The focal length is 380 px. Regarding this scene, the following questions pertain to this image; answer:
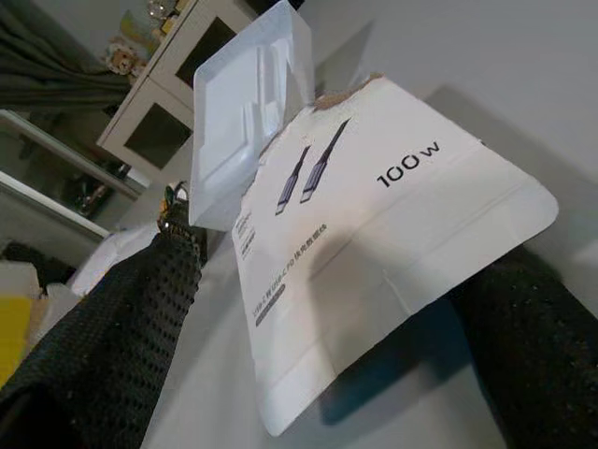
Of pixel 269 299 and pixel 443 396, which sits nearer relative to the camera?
pixel 443 396

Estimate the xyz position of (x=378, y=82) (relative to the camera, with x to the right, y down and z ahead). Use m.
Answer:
(0.030, -0.052, 0.141)

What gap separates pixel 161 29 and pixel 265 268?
1251 millimetres

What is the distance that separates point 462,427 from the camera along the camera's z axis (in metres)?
0.081

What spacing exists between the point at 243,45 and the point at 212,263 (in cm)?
16.6

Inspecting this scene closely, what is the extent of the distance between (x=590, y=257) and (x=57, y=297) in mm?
222

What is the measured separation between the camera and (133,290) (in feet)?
0.229

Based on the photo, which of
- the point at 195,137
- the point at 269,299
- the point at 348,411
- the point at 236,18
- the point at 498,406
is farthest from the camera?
the point at 236,18

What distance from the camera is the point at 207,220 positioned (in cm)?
25.9

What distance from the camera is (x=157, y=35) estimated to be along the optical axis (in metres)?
1.166

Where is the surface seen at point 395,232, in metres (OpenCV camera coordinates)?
(0.024, 0.003, 0.094)

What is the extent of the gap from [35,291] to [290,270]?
14.8cm

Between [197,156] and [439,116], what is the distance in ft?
0.669

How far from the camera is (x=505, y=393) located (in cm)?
6.8

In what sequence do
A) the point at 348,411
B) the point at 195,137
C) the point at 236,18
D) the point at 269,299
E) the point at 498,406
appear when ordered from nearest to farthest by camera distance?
the point at 498,406
the point at 348,411
the point at 269,299
the point at 195,137
the point at 236,18

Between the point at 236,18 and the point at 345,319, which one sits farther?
the point at 236,18

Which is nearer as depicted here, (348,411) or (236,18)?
(348,411)

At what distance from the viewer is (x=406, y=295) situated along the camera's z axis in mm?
82

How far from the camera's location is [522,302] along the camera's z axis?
0.215ft

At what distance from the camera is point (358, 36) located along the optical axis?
302mm

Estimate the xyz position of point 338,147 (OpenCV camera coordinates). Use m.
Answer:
(0.015, -0.026, 0.135)

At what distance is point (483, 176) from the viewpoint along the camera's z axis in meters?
0.086

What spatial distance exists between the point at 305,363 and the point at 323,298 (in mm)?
17
